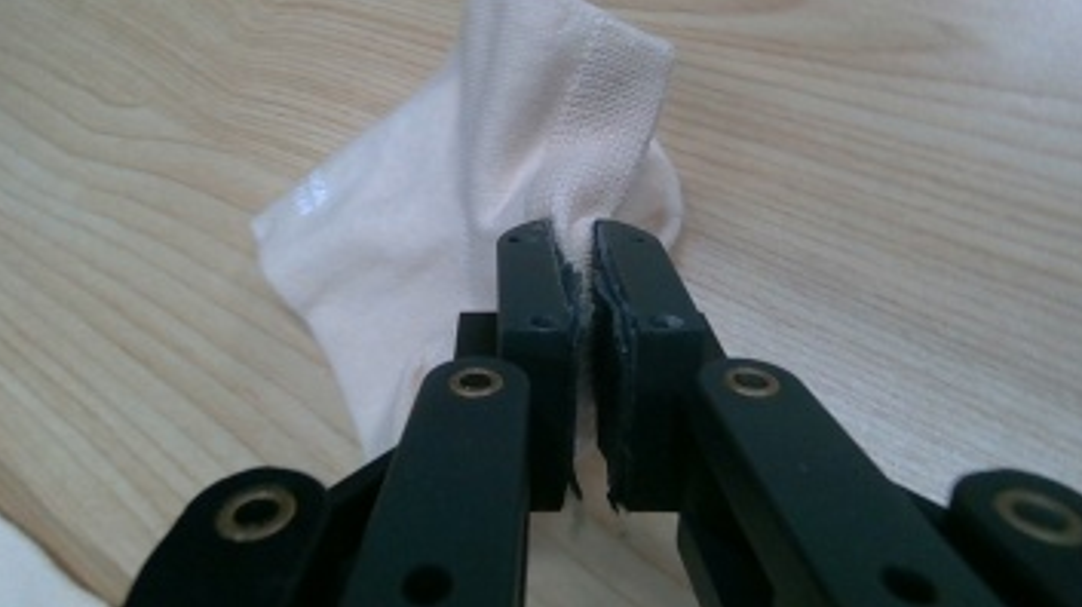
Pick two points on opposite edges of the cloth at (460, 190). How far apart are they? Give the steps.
True size ≈ 9.4 cm
Edge pixels: (297, 311), (663, 43)
Apparent size = √((663 − 297)² + (311 − 43)²) = 454 px
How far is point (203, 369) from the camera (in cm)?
15.1
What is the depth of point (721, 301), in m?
0.129
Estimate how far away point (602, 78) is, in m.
0.118
